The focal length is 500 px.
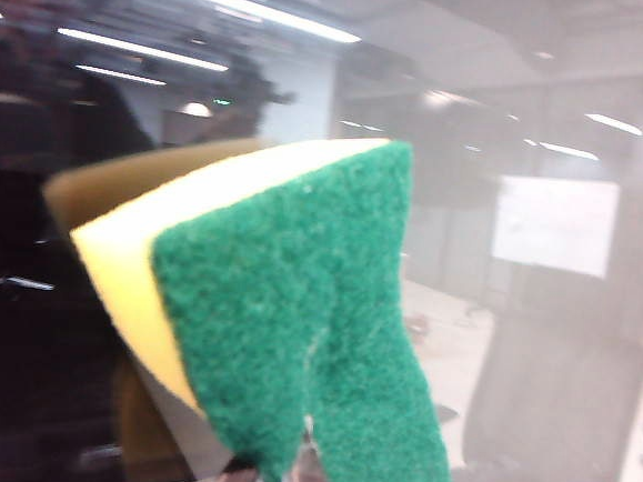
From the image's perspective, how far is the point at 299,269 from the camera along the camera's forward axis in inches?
3.43

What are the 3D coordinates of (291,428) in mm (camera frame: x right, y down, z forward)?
(-5, 33, 89)

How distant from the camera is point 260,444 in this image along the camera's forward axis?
84 mm

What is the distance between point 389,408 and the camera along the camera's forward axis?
0.104 m

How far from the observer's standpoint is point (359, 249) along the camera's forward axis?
0.093 m

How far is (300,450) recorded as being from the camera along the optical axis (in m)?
0.086

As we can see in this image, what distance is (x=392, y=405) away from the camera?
0.342 ft

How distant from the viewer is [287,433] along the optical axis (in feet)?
0.293

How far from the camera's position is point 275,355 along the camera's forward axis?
85 mm

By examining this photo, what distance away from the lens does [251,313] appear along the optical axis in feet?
0.271
